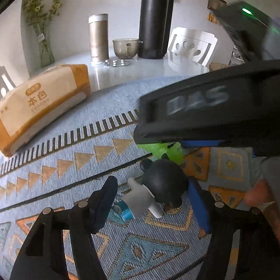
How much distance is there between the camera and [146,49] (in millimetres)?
415

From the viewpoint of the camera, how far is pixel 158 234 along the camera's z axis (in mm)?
97

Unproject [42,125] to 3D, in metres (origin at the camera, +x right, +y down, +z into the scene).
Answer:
(-0.157, -0.024, 0.171)

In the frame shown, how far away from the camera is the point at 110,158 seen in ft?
0.49

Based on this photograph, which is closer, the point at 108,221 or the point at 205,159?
the point at 108,221

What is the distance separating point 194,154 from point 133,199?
9.9cm

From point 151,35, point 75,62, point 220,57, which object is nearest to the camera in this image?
point 151,35

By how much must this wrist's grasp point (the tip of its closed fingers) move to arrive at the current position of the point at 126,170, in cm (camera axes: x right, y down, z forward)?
(-2.4, -0.6, 1.2)

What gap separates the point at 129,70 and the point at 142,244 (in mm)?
380

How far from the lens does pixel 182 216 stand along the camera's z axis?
10.7cm

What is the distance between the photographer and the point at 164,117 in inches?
2.11

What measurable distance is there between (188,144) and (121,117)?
0.347ft

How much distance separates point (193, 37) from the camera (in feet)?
1.78

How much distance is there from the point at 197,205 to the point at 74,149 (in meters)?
0.15

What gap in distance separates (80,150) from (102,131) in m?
0.04

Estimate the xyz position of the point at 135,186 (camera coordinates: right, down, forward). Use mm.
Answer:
(-4, 39, 108)

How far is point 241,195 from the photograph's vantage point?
0.374 ft

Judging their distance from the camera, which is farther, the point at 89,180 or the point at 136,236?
the point at 89,180

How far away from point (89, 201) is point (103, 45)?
0.48m

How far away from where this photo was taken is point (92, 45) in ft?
1.17

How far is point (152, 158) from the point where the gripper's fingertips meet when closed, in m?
0.03

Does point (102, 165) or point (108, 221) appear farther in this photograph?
point (102, 165)

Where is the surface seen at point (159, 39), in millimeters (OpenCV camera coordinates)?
(61, -365, 377)

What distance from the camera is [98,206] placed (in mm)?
73

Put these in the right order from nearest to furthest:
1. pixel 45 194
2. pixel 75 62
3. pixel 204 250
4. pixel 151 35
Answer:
1. pixel 204 250
2. pixel 45 194
3. pixel 151 35
4. pixel 75 62

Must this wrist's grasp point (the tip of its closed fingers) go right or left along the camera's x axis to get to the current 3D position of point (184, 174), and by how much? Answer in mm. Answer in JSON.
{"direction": "right", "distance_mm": 27}

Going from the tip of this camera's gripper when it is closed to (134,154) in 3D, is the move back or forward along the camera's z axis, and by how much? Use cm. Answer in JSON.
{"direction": "forward", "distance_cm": 2.6}
